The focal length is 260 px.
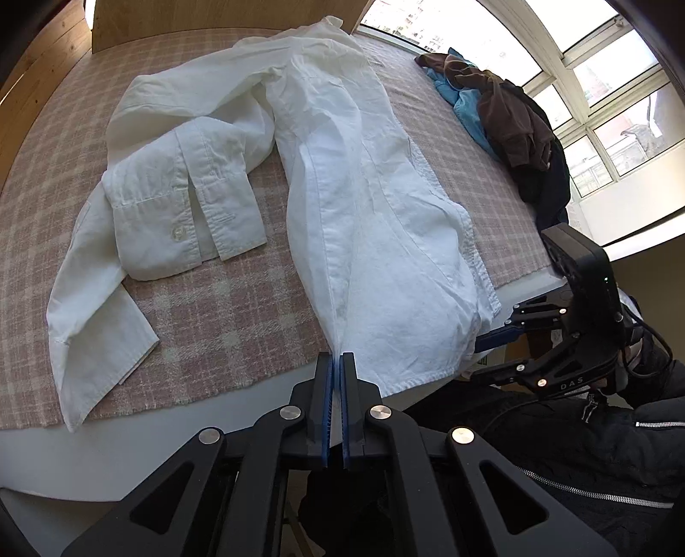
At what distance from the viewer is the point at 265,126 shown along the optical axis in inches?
7.72

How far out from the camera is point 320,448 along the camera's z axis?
6.9 cm

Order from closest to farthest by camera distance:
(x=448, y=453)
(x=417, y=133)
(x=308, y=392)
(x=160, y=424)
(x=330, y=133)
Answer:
(x=448, y=453)
(x=308, y=392)
(x=160, y=424)
(x=330, y=133)
(x=417, y=133)

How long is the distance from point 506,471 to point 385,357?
5.12 inches

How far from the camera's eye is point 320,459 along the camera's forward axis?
6.6 cm

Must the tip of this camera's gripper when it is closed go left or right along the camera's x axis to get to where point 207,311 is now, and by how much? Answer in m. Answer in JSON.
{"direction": "left", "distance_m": 0.094}

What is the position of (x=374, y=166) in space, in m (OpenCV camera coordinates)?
(0.039, -0.133, 0.258)

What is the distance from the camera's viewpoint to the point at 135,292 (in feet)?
0.505

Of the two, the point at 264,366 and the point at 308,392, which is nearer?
the point at 308,392

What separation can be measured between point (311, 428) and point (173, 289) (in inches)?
5.98

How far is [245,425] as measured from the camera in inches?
6.50

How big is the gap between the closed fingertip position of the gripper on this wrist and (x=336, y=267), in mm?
53

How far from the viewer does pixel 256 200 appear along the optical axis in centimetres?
21.2

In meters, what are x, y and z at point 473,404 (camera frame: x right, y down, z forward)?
(0.155, 0.130, 0.252)

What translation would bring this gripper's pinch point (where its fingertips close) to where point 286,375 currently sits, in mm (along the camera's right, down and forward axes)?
(-38, 29, 57)

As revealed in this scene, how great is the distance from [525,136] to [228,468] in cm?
65.5

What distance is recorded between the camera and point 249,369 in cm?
17.7

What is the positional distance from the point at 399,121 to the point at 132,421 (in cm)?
48.2

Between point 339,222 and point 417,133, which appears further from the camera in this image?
point 417,133

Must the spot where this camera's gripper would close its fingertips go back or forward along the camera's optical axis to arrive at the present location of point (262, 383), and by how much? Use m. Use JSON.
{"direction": "forward", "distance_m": 0.048}

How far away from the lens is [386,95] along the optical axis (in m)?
0.301

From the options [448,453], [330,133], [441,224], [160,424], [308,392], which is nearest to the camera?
[448,453]

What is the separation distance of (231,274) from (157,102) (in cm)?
16.7

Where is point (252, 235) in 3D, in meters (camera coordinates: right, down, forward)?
(-0.067, -0.044, 0.195)

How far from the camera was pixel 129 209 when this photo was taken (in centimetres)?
13.0

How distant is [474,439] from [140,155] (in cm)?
24.2

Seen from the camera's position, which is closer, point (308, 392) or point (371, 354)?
point (308, 392)
